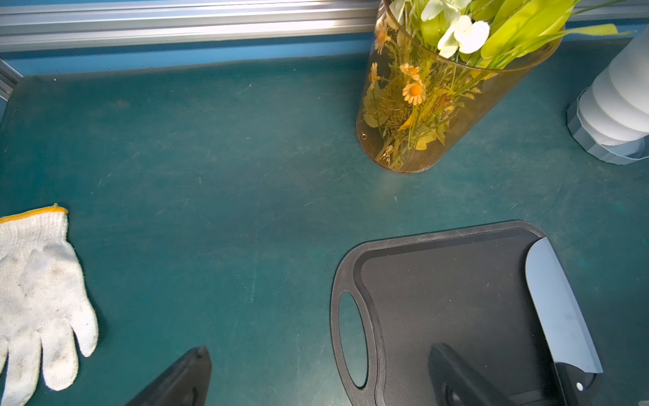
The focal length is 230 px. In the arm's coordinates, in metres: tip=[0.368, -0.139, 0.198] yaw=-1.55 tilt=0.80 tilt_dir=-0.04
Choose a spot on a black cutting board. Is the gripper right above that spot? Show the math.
Black cutting board: pixel (436, 288)
Where the gripper would land: (312, 314)
Offset right in the image ≈ 0.154 m
Offset up in the image ≈ 0.028 m
Image right, in the arm's axes = (cos(yaw), sin(yaw)) = (cos(-1.55), sin(-1.55)) = (0.021, -1.000)
Image up, in the arm's axes = (-sin(yaw), cos(yaw)) = (1.000, 0.021)
Move = offset right * image right + offset up * image up = 0.154 * (0.021, -1.000) + 0.028 * (1.000, 0.021) = (0.031, -0.153) m
Goal = tip + move = (0.368, -0.139) + (0.031, -0.153) = (0.399, -0.292) m
Length of the move = sqrt(0.031^2 + (-0.153)^2) = 0.156 m
Lined up (within 0.02 m)? 0.156 >= 0.02, so no
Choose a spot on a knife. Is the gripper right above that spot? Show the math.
Knife: pixel (578, 365)
Where the gripper would land: (312, 314)
Offset right in the image ≈ 0.308 m
Offset up in the image ≈ -0.052 m
Image right, in the arm's axes = (cos(yaw), sin(yaw)) = (cos(-1.55), sin(-1.55)) = (0.021, -1.000)
Image up, in the arm's axes = (-sin(yaw), cos(yaw)) = (1.000, 0.021)
Move = offset right * image right + offset up * image up = 0.308 * (0.021, -1.000) + (-0.052) * (1.000, 0.021) = (-0.046, -0.309) m
Goal = tip + move = (0.368, -0.139) + (-0.046, -0.309) = (0.322, -0.448) m
Length of the move = sqrt((-0.046)^2 + (-0.309)^2) = 0.312 m
Lined up (within 0.02 m)? 0.312 >= 0.02, so no
